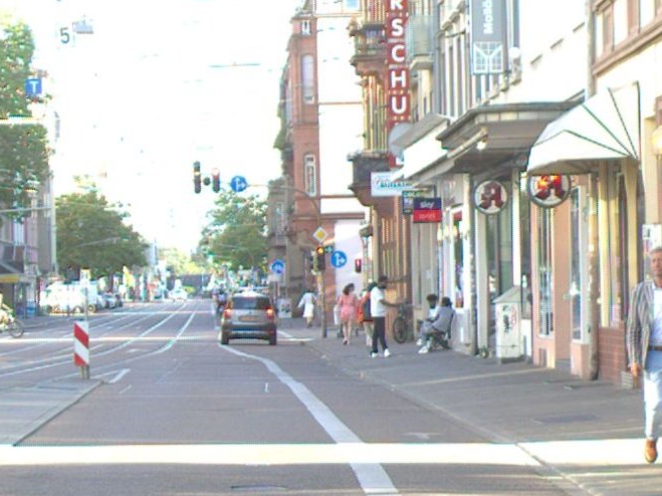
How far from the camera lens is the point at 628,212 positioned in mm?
46140

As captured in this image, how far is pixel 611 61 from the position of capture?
160 feet

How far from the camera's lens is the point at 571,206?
56061mm

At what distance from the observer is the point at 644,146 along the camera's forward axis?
4166cm

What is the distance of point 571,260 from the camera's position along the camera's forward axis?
55702 millimetres

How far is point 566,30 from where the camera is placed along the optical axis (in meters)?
55.2

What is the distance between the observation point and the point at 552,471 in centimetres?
2645

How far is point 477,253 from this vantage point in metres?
78.6

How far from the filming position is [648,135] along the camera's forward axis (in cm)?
4165
